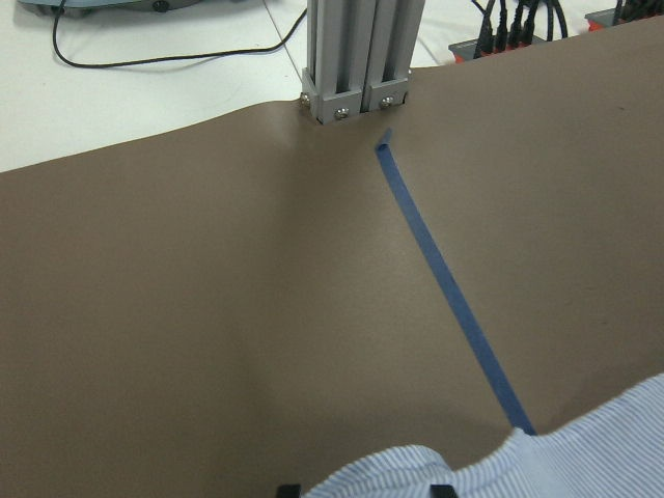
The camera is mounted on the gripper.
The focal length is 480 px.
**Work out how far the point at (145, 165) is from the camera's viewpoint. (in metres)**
About 0.307 metres from the camera.

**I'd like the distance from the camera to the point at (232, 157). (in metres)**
0.313 metres.

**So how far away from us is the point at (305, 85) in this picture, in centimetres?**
Somewhere near 31.5 centimetres.

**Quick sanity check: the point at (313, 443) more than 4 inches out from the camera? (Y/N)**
Y

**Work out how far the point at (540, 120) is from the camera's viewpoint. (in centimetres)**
About 34.2 centimetres.

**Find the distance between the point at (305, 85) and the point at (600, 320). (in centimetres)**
Best guess: 22.8 centimetres.

